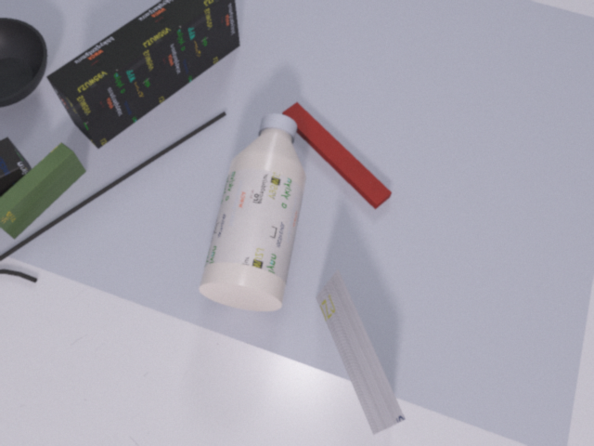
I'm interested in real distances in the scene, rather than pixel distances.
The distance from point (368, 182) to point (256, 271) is 13.9 cm.
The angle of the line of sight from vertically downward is 24°.
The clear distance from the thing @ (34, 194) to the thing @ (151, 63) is 2.1 cm.
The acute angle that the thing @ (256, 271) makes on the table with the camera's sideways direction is 80°.
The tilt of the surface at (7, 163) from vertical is 90°.
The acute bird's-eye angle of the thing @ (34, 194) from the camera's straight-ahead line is 36°.
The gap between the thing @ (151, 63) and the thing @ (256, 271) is 9.2 cm.
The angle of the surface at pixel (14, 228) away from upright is 0°.
